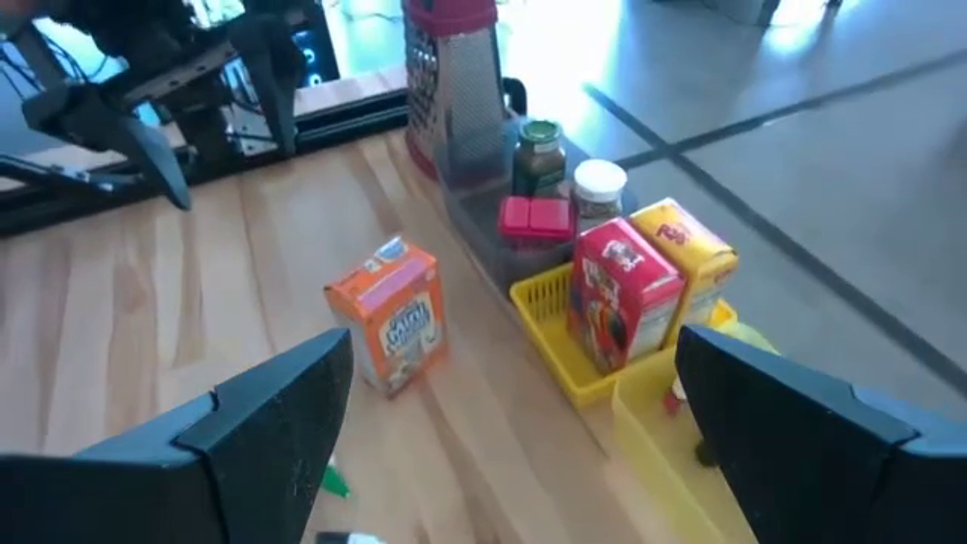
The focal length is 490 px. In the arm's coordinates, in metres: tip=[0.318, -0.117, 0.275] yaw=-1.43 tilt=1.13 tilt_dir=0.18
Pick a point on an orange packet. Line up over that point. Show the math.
Orange packet: pixel (389, 315)
Going straight down, the gripper lands: below the image
Gap right in the image ≈ -0.090 m
Gap up in the image ≈ 0.155 m
Image right, in the arm's axes = (cos(yaw), sin(yaw)) = (cos(-1.43), sin(-1.43)) = (0.140, -0.990)
Image up, in the arm's axes = (-sin(yaw), cos(yaw)) = (0.990, 0.140)
Move = gap right × image right + gap up × image up = -0.090 × (0.140, -0.990) + 0.155 × (0.990, 0.140) = (0.141, 0.111) m
Goal = tip + move = (0.318, -0.117) + (0.141, 0.111) = (0.459, -0.006) m
Distance to move = √(0.141² + 0.111²) = 0.179 m
Lined up before moving (within 0.02 m)? 0.179 ≥ 0.02, so no
